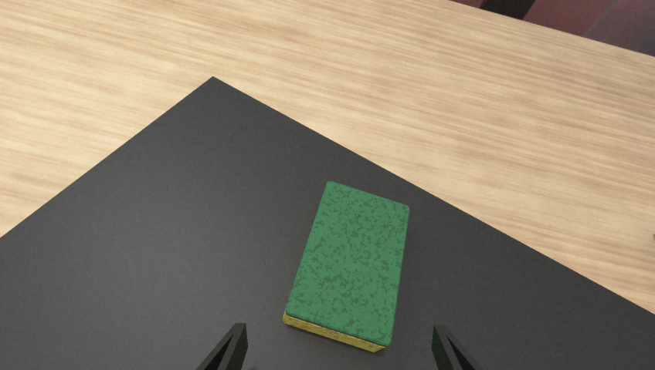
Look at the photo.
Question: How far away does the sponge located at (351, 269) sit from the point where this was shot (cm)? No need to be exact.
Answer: 23 cm

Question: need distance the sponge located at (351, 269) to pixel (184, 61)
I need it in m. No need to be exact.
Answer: 0.29 m

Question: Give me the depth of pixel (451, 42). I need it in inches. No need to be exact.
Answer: 19 in

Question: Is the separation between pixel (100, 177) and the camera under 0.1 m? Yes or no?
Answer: no

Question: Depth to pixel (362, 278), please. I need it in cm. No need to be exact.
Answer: 23 cm

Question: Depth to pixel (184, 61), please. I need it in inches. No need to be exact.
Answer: 14 in

